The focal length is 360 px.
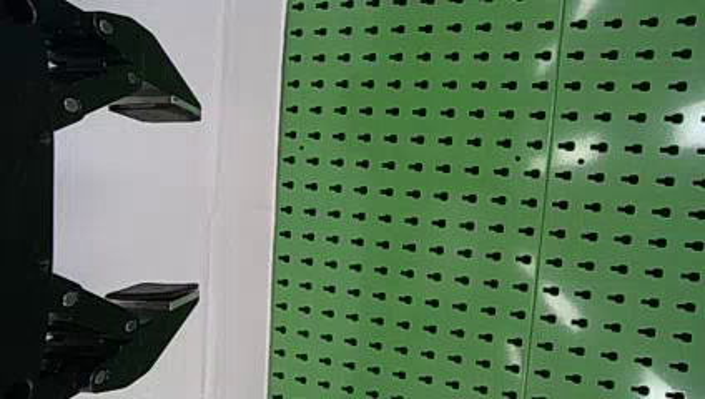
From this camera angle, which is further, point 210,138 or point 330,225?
point 330,225

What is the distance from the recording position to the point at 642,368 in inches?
23.25

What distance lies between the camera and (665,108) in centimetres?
56.6

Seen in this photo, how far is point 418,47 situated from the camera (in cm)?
65.0

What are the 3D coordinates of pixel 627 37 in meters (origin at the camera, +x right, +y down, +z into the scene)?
(0.441, -0.267, 0.573)

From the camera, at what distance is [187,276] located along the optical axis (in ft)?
1.63

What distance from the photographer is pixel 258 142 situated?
0.65 m

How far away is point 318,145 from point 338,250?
20.9cm

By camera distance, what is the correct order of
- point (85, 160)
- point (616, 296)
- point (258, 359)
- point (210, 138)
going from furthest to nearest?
1. point (258, 359)
2. point (616, 296)
3. point (210, 138)
4. point (85, 160)

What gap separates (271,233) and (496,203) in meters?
0.43

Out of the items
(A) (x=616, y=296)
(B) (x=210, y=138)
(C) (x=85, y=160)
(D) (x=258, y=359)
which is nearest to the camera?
(C) (x=85, y=160)

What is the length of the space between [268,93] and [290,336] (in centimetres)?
48.8

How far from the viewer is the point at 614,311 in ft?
1.96

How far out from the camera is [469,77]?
2.077ft

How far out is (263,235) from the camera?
2.312 ft

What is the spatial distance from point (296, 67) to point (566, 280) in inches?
24.82

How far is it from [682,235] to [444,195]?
0.38 m

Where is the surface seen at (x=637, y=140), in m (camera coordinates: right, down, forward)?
(0.461, -0.102, 0.577)

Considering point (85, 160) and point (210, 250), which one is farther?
point (210, 250)

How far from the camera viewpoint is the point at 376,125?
0.68 m

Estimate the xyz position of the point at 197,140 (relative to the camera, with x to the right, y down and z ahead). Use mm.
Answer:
(-217, -86, 494)

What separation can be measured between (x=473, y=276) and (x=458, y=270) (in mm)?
29

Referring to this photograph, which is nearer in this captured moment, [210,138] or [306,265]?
[210,138]
